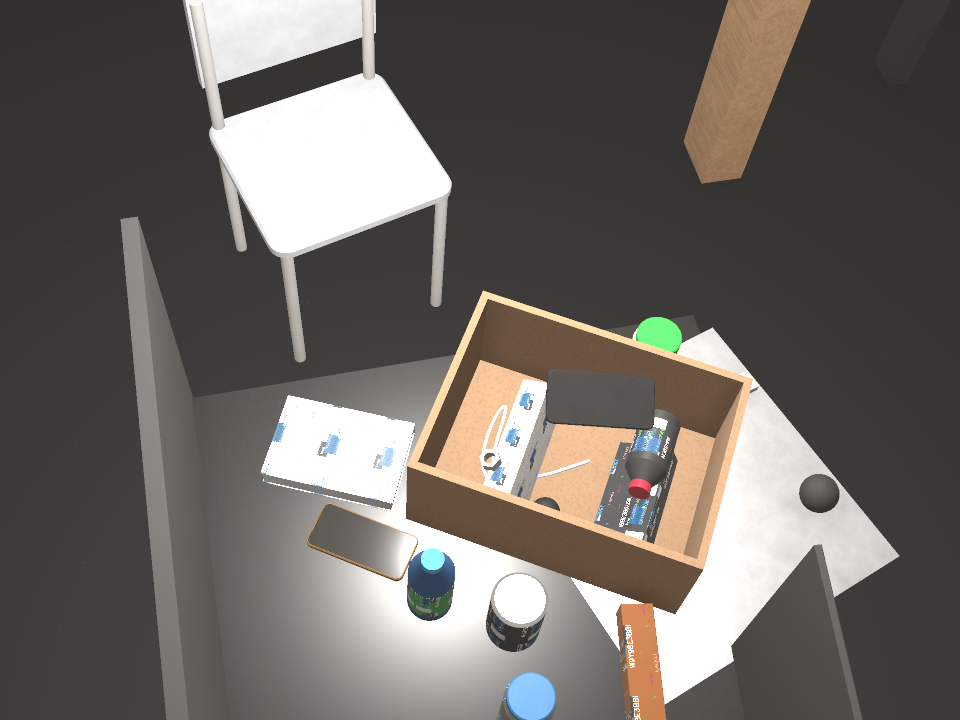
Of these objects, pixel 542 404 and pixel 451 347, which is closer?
pixel 542 404

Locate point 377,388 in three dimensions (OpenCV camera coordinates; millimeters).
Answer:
(-156, 44, 1732)

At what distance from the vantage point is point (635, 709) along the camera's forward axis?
4.796 feet

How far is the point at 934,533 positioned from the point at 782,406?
0.461 m

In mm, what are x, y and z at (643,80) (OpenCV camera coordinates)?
(491, -840, 3410)

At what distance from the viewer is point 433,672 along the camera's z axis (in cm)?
151.0

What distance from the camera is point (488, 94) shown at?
3.338 m

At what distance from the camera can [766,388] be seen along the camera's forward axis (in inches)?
112.89

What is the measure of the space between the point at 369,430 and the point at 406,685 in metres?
0.370

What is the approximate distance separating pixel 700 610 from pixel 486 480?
1.156 feet

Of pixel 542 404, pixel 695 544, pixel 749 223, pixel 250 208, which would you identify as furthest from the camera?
pixel 749 223

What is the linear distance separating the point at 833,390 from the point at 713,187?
2.281ft

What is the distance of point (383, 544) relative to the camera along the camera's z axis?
1.591 m

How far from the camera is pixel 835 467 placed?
276.2 cm

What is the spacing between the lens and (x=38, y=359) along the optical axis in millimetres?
2775

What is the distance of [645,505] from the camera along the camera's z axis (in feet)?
5.195

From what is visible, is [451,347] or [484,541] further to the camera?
[451,347]
